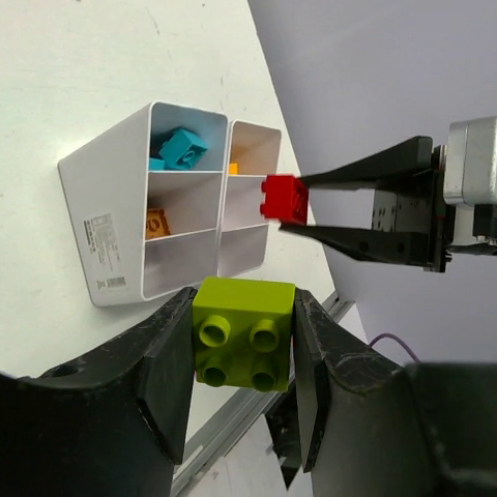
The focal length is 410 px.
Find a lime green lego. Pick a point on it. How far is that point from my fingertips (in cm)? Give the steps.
Where the fingertips would meet: at (245, 298), depth ≈ 14.9 cm
Lime green lego: at (241, 316), depth ≈ 12.5 cm
Ahead = object depth − fingertip depth = 12.5 − 14.9 = -2.4 cm
Right of the fingertips ≈ 0.0 cm
Down from the fingertips ≈ 0.3 cm
Straight-line distance = √(ahead² + right² + down²) = √((-2.4)² + 0.0² + 0.3²) = 2.4 cm
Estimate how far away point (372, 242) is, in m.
0.276
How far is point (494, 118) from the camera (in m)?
0.189
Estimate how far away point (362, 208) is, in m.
0.803
